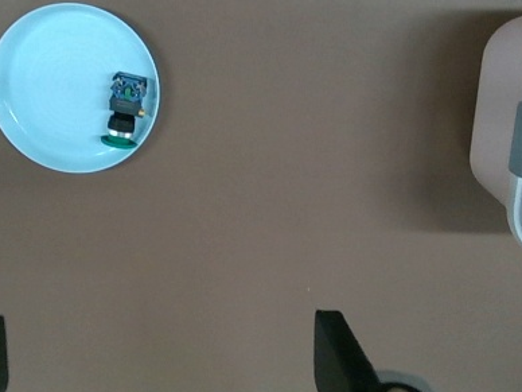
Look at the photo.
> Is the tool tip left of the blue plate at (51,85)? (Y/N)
N
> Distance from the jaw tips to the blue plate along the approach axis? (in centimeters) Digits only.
41.7
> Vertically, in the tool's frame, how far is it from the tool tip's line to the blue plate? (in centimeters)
up 6.9
